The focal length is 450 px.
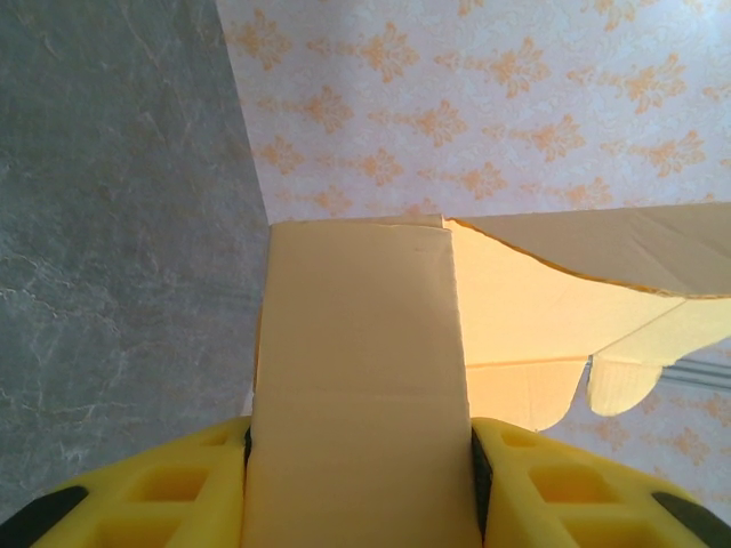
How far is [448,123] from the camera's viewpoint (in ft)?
1.580

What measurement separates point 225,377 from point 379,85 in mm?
402

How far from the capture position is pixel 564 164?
1.640 ft

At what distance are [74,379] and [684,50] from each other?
0.545 metres

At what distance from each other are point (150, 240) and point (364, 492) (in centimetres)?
33.9

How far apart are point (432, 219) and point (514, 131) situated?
42.8 centimetres

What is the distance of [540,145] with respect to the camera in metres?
0.484

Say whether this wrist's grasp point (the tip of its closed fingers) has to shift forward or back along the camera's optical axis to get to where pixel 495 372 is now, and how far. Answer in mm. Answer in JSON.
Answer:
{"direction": "forward", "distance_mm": 121}

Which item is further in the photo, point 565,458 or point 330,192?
point 330,192

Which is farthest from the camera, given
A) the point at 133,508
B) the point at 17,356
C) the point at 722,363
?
the point at 722,363

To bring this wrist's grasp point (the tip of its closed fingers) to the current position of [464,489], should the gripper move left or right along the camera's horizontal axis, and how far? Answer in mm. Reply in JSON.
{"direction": "right", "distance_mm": 17}

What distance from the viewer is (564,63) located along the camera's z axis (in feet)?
1.342

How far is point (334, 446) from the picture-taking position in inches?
3.01

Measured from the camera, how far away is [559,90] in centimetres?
43.0

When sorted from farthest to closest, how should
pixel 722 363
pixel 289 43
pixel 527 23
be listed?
pixel 722 363 > pixel 289 43 > pixel 527 23

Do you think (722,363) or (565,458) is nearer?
(565,458)

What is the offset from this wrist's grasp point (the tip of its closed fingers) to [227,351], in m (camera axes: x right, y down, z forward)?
(-0.172, 0.063, 0.486)

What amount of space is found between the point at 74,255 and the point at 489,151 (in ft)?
1.355

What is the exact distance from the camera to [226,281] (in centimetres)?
53.8

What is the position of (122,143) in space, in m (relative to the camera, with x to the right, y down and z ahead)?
(-0.164, -0.091, 0.308)

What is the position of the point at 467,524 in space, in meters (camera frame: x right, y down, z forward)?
(0.018, 0.042, 0.074)

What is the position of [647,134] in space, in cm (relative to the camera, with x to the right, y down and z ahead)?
(29.2, -14.4, 45.3)

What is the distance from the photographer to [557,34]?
39.0cm

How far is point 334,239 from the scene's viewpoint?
0.306 feet

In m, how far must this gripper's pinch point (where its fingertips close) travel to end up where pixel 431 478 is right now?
0.020

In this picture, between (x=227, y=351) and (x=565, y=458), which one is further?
(x=227, y=351)

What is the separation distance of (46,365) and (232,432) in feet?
0.825
